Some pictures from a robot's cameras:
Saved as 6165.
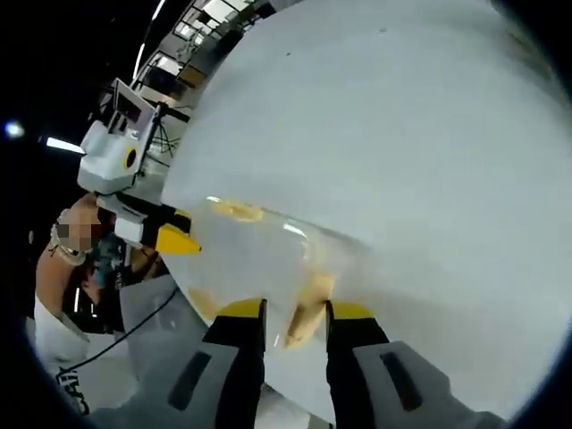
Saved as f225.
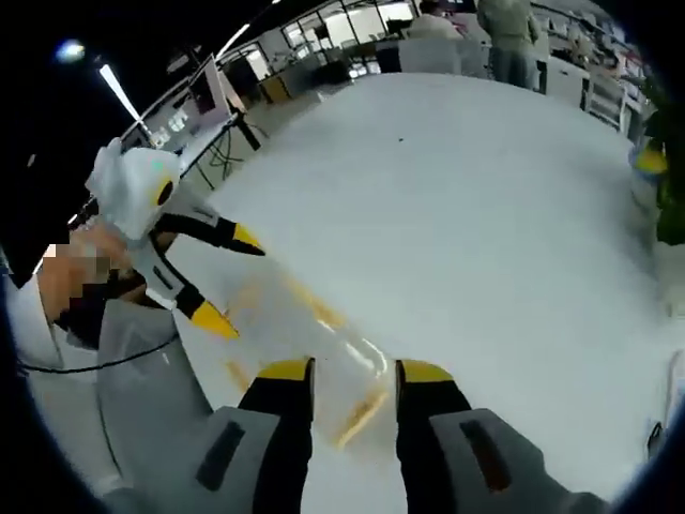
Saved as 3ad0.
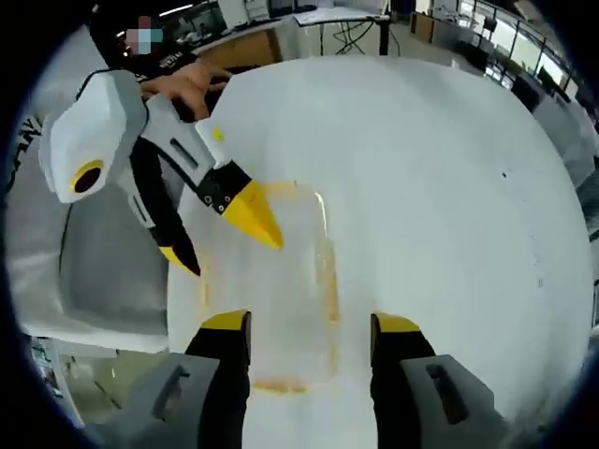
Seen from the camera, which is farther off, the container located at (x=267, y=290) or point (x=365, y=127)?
point (x=365, y=127)

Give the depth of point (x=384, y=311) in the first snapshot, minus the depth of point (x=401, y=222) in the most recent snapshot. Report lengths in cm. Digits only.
-8.2

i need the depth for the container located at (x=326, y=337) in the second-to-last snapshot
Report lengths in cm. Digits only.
25.7

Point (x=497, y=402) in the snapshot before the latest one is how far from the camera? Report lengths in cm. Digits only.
15.8

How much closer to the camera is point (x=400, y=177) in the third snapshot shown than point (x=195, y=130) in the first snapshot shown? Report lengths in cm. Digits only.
26.8

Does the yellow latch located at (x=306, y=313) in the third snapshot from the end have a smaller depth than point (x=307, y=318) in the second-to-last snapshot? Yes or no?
Yes

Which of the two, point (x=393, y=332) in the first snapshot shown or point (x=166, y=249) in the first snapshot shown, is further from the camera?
point (x=166, y=249) in the first snapshot shown

